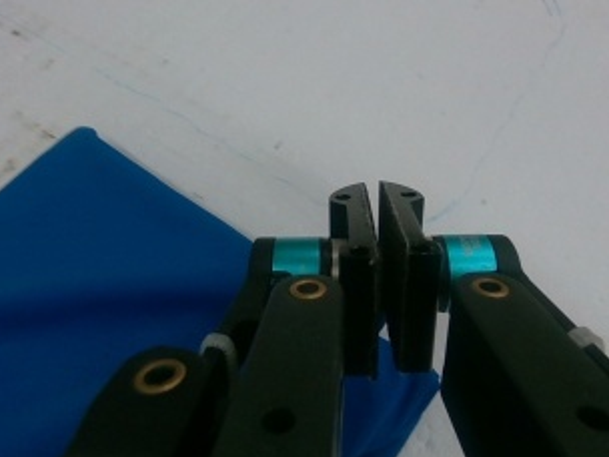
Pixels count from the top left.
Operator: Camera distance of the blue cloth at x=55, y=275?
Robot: The blue cloth at x=55, y=275 sits 158 millimetres from the camera.
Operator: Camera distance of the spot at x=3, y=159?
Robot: The spot at x=3, y=159 sits 189 millimetres from the camera.
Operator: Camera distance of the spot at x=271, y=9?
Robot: The spot at x=271, y=9 sits 224 millimetres from the camera.
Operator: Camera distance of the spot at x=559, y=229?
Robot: The spot at x=559, y=229 sits 160 millimetres from the camera.
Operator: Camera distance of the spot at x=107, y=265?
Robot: The spot at x=107, y=265 sits 156 millimetres from the camera.
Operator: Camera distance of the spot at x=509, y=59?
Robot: The spot at x=509, y=59 sits 201 millimetres from the camera.
